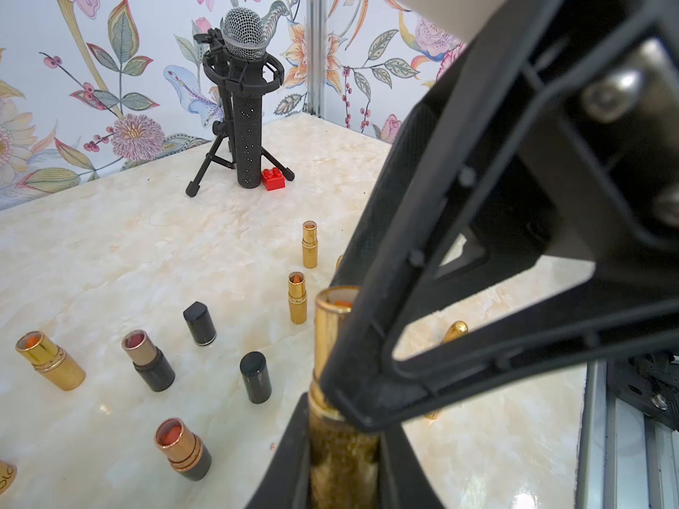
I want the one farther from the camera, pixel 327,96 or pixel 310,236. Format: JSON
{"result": "pixel 327,96"}
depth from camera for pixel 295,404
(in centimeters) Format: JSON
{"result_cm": 25.4}
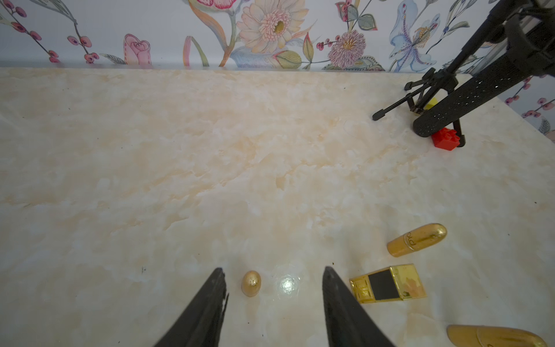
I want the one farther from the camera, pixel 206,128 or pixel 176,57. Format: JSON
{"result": "pixel 176,57"}
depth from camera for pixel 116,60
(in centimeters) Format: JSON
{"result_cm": 37.9}
